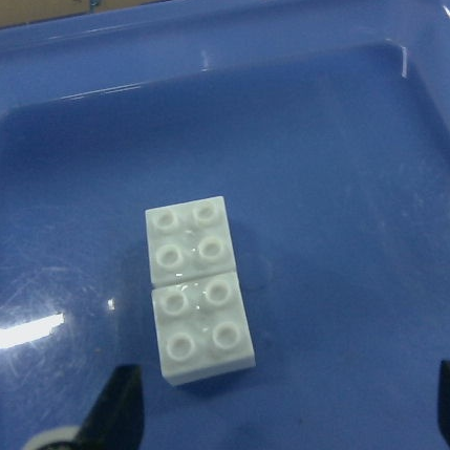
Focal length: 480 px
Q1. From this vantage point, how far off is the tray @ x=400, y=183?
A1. About 225 millimetres.

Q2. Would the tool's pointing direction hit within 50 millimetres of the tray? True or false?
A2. False.

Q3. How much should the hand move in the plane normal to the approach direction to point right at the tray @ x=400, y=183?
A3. Right by 56 millimetres / up by 59 millimetres.

